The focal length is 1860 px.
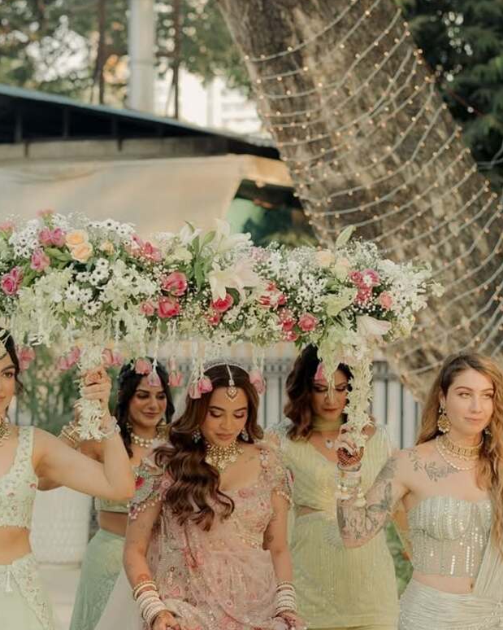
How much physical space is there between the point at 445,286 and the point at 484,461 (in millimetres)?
4294

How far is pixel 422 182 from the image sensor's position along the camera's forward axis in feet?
30.9

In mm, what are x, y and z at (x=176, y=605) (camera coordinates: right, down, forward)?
(-205, 797, 5094)

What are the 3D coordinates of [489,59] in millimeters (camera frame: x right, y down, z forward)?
(1903, -2044, 14926)

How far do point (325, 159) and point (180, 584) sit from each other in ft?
14.6

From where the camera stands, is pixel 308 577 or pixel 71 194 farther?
pixel 71 194

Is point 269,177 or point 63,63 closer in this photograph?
point 269,177

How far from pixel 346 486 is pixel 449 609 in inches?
17.8

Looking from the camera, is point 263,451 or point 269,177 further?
point 269,177

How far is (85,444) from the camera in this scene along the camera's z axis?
542 centimetres

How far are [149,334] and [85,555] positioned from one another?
68.9 inches

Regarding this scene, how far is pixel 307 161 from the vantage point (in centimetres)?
935

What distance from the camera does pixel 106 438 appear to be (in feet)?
16.2

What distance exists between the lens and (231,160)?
47.1ft

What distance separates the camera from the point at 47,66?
26.9 metres

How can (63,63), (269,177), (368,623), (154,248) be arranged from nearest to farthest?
(154,248)
(368,623)
(269,177)
(63,63)

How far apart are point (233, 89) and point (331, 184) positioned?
1515cm

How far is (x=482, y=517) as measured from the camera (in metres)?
5.28

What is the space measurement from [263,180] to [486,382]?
929 cm

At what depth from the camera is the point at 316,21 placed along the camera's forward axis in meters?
9.12

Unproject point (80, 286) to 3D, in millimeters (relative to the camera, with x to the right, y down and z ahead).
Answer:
(-452, -76, 4888)

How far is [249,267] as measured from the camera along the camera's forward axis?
5093mm

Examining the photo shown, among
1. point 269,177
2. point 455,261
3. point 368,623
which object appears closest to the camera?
point 368,623
